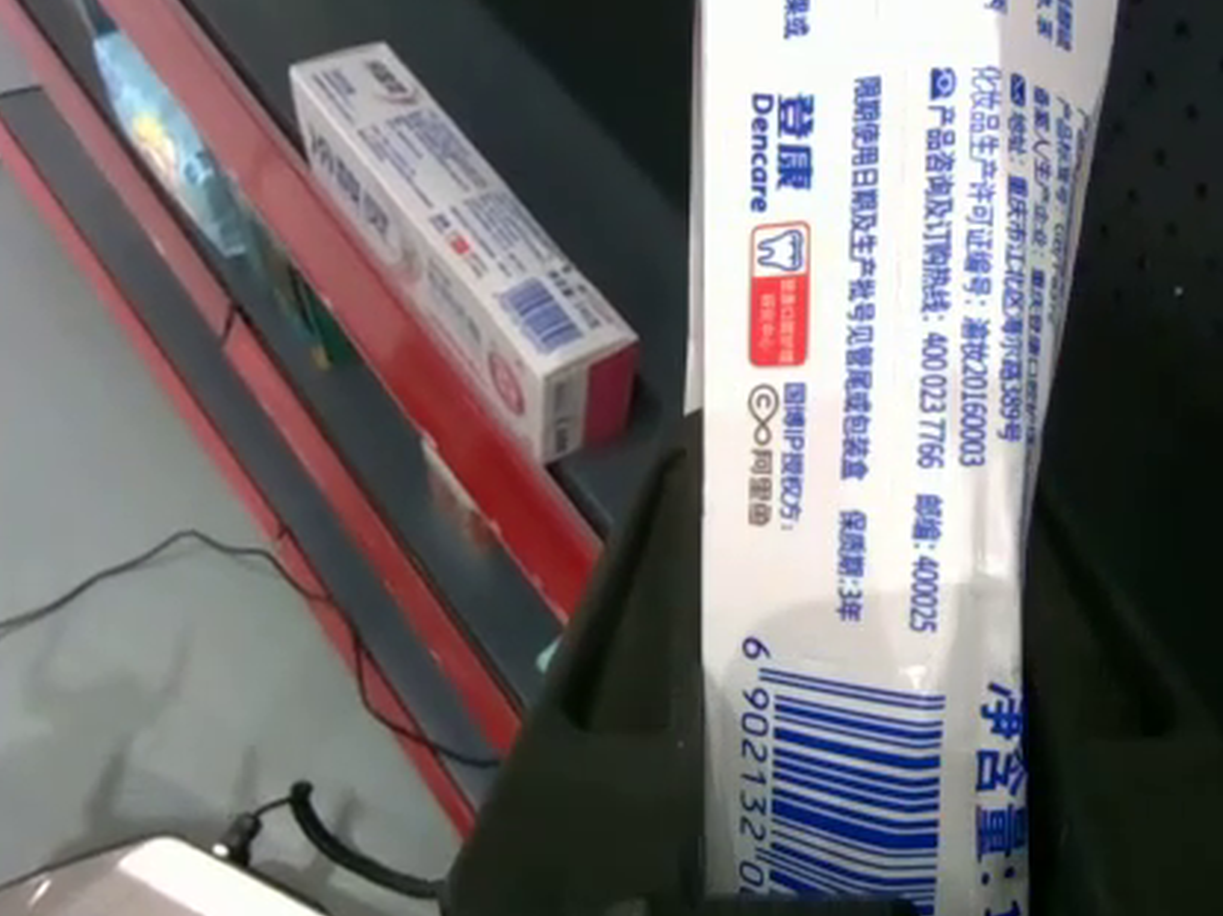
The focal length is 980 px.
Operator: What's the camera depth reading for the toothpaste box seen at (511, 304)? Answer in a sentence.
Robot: In this image, the depth of the toothpaste box seen at (511, 304) is roughly 35.5 centimetres.
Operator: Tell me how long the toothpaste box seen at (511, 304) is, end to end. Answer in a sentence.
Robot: From one end to the other, the toothpaste box seen at (511, 304) is roughly 20.0 centimetres.
